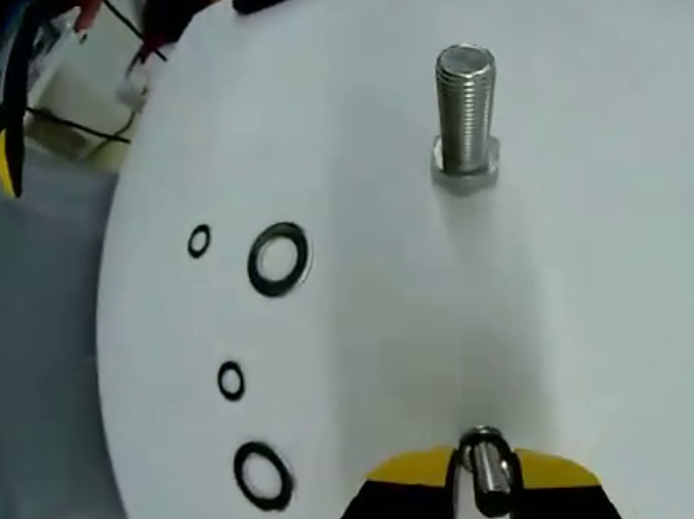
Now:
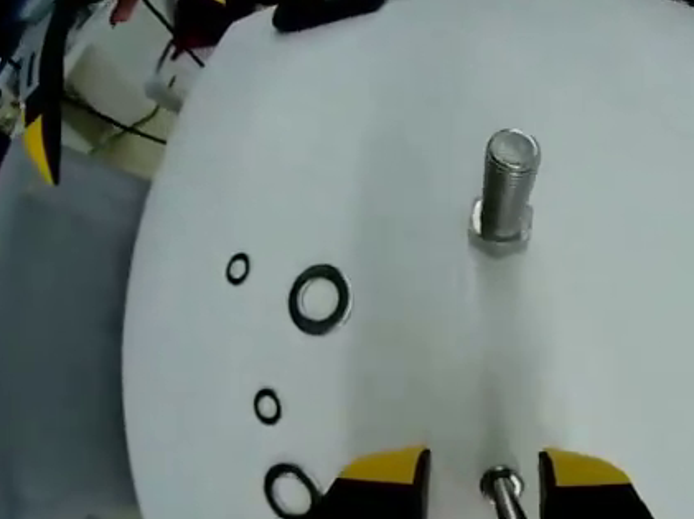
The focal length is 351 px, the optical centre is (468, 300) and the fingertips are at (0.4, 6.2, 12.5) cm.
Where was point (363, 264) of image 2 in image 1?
[323, 218]
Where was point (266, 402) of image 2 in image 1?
[229, 376]
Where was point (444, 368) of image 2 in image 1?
[415, 319]
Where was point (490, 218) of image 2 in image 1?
[453, 154]
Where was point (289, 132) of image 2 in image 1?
[249, 103]
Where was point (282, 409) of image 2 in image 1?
[246, 382]
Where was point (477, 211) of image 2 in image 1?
[438, 148]
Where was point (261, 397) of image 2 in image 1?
[224, 372]
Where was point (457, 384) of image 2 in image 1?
[431, 336]
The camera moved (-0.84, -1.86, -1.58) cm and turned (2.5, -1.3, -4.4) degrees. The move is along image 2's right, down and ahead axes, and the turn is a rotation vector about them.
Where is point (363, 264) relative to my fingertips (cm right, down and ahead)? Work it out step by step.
In image 1: (323, 218)
Lens distortion: too large to triangulate
Depth ≈ 16.8 cm
Right of the camera ≈ -5.2 cm
Down from the camera ≈ -1.8 cm
Offset = (right, down, depth) - fingertips = (-5.2, -1.8, 16.8) - (0.4, 6.2, 12.5) = (-5.6, -8.0, 4.3) cm
Between the fingers? no
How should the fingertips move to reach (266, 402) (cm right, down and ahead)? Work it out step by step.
In image 1: (229, 376)
Lens distortion: too large to triangulate
Depth ≈ 15.1 cm
Right of the camera ≈ -10.3 cm
Down from the camera ≈ 5.2 cm
Offset = (right, down, depth) - fingertips = (-10.3, 5.2, 15.1) - (0.4, 6.2, 12.5) = (-10.7, -1.0, 2.6) cm
Between the fingers? no
